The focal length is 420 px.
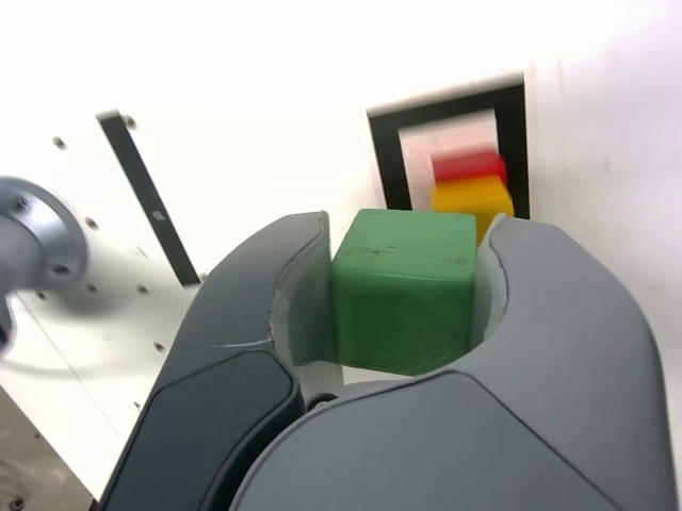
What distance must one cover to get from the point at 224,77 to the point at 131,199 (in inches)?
5.02

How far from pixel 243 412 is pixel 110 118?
0.303 metres

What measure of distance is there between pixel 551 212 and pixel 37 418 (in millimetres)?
589

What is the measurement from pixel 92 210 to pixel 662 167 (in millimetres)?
417

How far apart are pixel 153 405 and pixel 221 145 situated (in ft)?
0.843

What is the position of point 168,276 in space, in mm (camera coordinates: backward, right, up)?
(-361, -147, -18)

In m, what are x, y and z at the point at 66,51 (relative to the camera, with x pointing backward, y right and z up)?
(-0.279, -0.184, 0.139)

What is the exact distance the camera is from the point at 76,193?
13.06 inches

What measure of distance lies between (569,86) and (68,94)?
33.5cm

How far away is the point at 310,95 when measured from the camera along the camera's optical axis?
272mm

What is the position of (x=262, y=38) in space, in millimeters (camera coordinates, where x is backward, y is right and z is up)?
(-260, -47, 137)

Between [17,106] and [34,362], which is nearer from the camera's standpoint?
[17,106]

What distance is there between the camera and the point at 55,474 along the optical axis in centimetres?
208.9

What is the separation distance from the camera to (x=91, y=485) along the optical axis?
0.551 m

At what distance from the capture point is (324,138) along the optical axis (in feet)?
0.935

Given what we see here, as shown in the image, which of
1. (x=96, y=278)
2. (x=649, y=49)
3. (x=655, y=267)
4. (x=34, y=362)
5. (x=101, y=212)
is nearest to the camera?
(x=649, y=49)

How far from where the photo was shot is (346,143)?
284 millimetres

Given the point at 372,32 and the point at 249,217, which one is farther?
the point at 249,217

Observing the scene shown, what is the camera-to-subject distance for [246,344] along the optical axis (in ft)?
0.252

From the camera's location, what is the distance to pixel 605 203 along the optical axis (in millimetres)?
281

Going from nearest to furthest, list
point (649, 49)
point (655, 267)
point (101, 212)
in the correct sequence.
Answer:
point (649, 49), point (655, 267), point (101, 212)

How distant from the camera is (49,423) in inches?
19.34

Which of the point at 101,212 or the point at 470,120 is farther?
the point at 101,212
